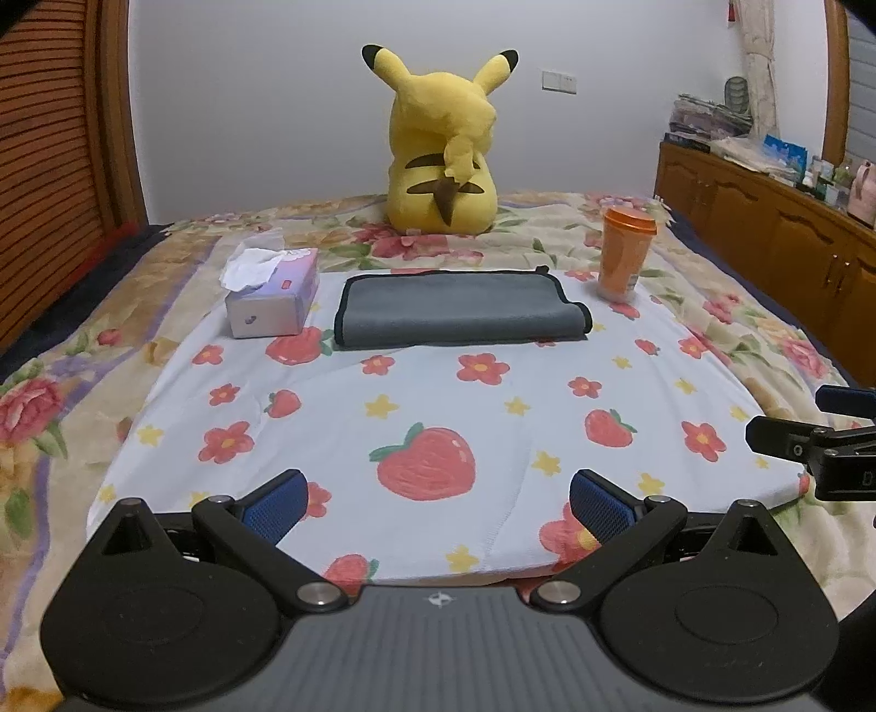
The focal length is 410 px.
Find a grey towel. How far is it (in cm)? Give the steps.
Position in the image: (457, 307)
Endpoints: (336, 313), (581, 302)
Span in the image = sqrt((581 - 336)^2 + (313 - 302)^2) = 245 px
Real span ≈ 29.8 cm
Distance from the camera = focal length * real span / span in the image = 410 * 29.8 / 245 = 49.9 cm
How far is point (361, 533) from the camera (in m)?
0.260
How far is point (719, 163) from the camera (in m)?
1.237
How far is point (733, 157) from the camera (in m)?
1.164
